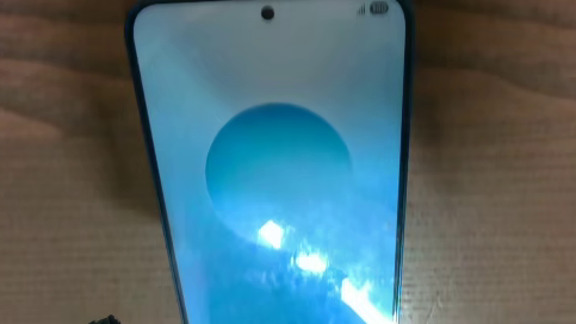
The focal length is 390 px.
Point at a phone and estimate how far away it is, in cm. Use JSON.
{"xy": [273, 79], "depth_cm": 10.5}
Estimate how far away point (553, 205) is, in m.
0.130
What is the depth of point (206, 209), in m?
0.118
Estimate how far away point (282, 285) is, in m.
0.129
